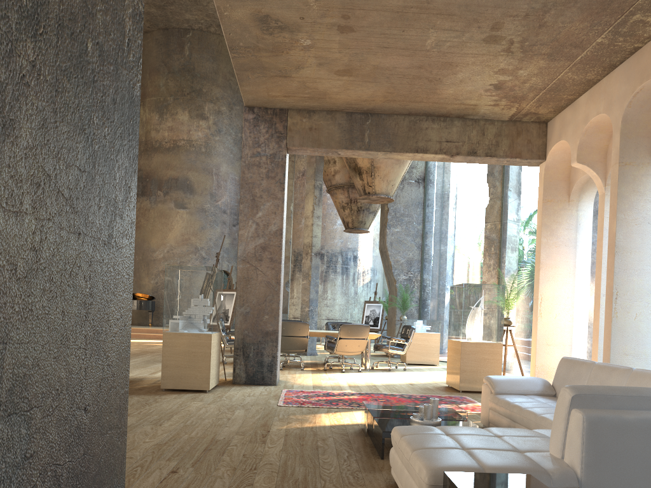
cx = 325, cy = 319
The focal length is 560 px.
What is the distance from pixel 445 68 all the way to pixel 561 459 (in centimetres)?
507

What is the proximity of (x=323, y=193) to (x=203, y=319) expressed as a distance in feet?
34.0

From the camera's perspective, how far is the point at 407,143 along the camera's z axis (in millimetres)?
7800

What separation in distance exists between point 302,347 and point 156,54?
16.4 m

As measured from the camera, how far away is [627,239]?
6007 millimetres

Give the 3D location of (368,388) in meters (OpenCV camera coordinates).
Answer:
(0.61, 0.98, 7.90)

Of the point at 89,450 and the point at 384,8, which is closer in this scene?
the point at 89,450

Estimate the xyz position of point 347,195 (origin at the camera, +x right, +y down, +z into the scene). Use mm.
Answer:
(652, -3689, 16598)

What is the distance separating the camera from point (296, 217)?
843 inches

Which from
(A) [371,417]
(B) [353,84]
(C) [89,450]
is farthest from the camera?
(B) [353,84]

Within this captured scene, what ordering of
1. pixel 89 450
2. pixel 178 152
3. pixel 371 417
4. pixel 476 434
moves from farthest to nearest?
pixel 178 152
pixel 371 417
pixel 476 434
pixel 89 450

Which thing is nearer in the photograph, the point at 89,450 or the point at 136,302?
the point at 89,450

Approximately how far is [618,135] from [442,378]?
4909 mm

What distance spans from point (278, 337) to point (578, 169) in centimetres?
474

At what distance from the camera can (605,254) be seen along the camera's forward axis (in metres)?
6.98

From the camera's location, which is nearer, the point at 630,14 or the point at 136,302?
the point at 630,14

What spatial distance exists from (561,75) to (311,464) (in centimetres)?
535

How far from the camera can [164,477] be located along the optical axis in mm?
3319

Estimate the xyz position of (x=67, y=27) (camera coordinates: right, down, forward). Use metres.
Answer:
(-0.38, -0.43, 0.83)

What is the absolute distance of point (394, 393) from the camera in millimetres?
7410

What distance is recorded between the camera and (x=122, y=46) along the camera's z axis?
106cm

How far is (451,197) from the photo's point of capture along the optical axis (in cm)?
2906

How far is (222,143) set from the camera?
21.5m
